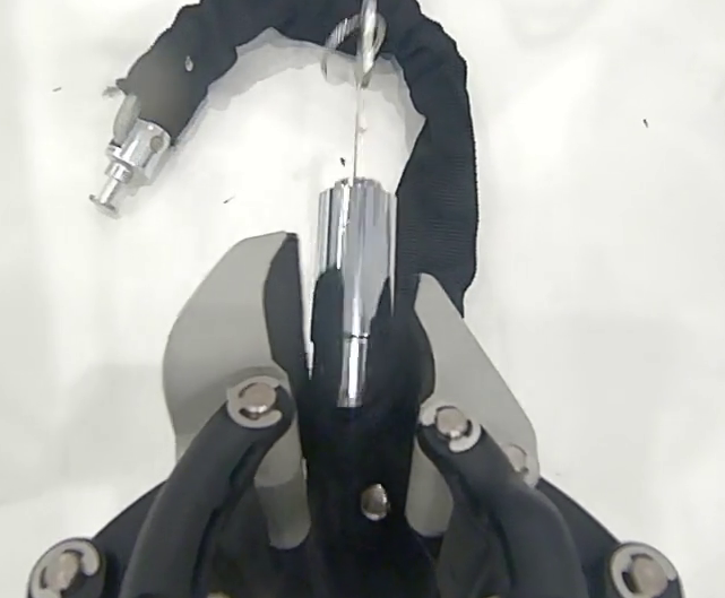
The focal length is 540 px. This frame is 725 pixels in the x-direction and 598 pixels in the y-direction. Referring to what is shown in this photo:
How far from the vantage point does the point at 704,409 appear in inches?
8.44

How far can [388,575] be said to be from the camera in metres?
0.107

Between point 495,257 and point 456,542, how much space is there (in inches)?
5.93

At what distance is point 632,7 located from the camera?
0.838 feet

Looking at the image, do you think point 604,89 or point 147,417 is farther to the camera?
point 604,89

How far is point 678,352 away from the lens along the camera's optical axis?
21.8 centimetres

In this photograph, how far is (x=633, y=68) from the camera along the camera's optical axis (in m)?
0.247

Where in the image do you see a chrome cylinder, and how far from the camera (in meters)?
(353,249), 0.113 meters

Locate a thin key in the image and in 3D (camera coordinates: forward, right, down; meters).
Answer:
(359, 138), at (0.216, -0.001, -0.064)

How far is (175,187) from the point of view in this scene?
0.200 metres

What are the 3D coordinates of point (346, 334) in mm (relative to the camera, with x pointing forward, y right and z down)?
(110, -3, 7)

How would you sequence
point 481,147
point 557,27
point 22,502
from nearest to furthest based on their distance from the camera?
point 22,502 → point 481,147 → point 557,27

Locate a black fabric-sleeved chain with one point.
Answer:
(448,138)

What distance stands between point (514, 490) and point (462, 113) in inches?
6.36

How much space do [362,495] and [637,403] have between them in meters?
0.150

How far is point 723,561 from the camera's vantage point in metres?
0.202

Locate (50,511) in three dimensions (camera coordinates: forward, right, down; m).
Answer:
(0.170, -0.100, 0.068)

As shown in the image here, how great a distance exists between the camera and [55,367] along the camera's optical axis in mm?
180

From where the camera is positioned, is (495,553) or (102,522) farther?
(102,522)

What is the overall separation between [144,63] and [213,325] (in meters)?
0.137
